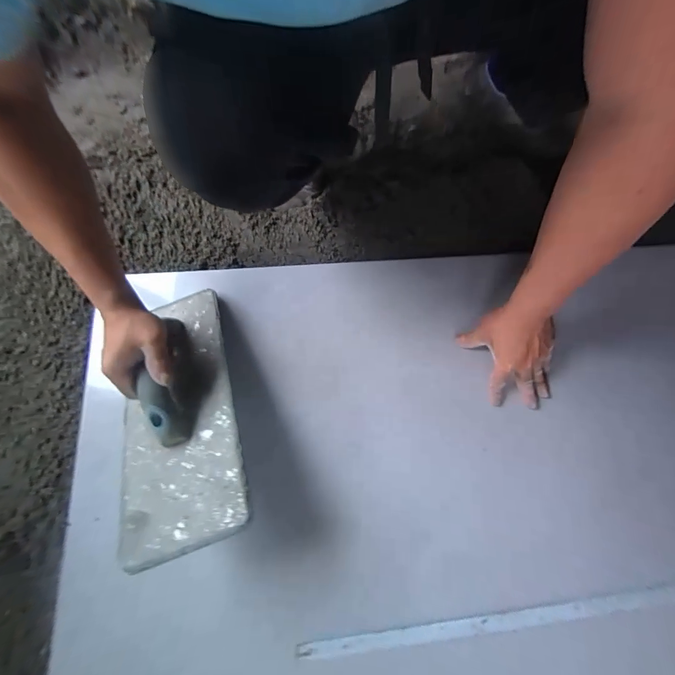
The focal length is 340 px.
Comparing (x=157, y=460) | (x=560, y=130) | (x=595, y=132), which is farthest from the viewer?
(x=560, y=130)

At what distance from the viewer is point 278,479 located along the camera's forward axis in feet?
1.63

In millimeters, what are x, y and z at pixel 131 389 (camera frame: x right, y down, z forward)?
(-234, 59, 382)

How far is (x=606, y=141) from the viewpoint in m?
0.24

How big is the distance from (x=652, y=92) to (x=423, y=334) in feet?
1.21

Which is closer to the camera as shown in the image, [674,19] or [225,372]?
[674,19]

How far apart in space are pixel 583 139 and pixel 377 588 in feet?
1.80

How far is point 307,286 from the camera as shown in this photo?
1.793ft

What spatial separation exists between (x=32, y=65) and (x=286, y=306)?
0.37 metres

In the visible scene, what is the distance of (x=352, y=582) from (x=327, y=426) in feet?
0.69

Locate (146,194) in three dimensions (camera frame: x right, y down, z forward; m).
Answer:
(-0.342, -0.256, 0.604)

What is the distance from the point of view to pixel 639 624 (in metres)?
0.46

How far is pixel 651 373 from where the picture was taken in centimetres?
54.1

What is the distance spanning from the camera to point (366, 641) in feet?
1.43

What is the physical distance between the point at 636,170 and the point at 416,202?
1.298 ft

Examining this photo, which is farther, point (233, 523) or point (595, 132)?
point (233, 523)

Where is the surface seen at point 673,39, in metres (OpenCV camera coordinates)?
(0.193, -0.171, 0.193)

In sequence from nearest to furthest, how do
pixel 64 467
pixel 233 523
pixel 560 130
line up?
1. pixel 233 523
2. pixel 64 467
3. pixel 560 130

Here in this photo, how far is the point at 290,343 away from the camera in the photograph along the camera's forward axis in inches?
20.85

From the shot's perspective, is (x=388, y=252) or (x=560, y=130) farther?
(x=560, y=130)

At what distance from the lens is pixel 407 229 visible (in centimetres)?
57.6

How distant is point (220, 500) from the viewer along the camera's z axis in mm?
360

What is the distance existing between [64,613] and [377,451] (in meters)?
0.46
